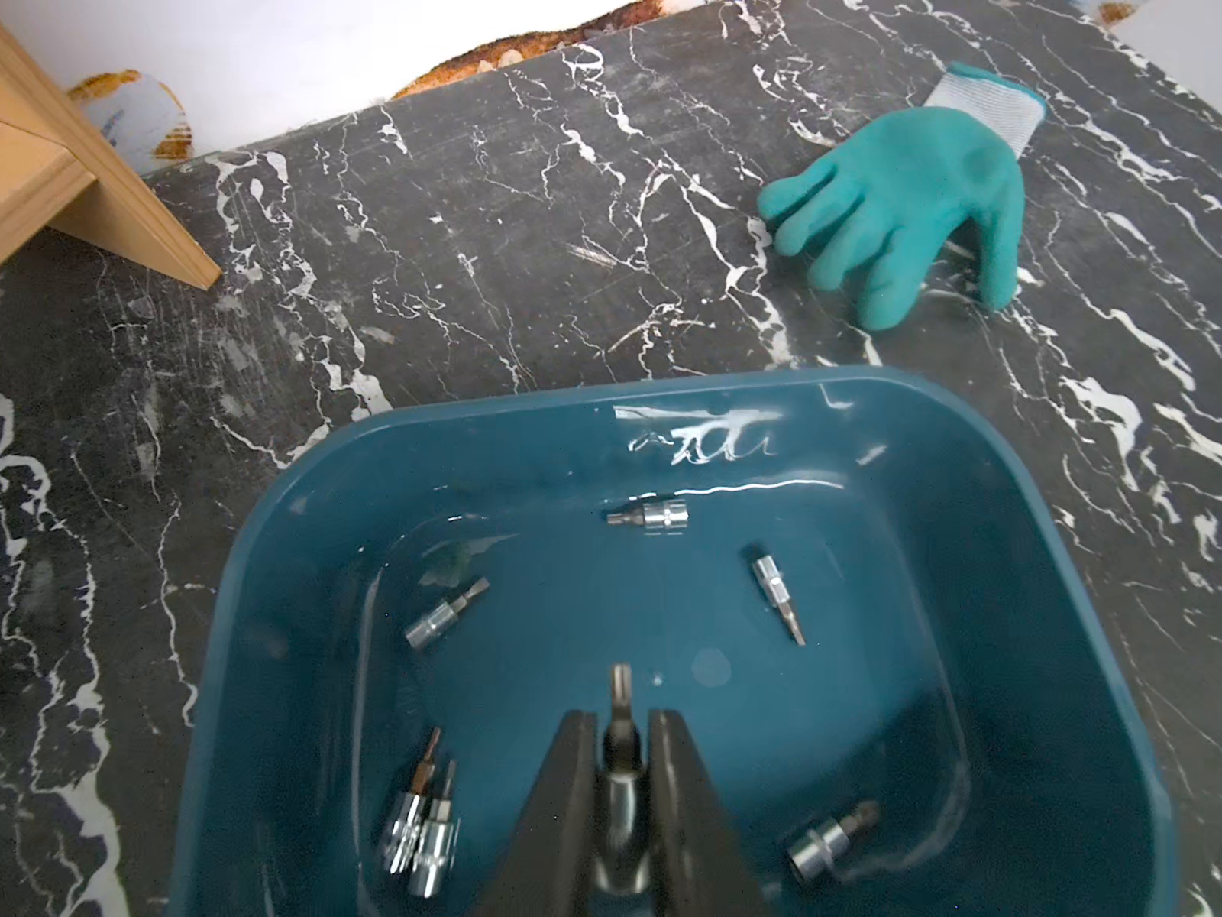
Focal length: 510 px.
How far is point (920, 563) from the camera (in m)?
0.21
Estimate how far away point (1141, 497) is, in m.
0.24
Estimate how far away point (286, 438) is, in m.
0.23
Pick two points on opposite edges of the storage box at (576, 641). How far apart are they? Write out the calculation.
True size: about 24.6 cm
Edges: (210, 641), (1107, 641)
Size in the image = 1107 - 210 = 897 px
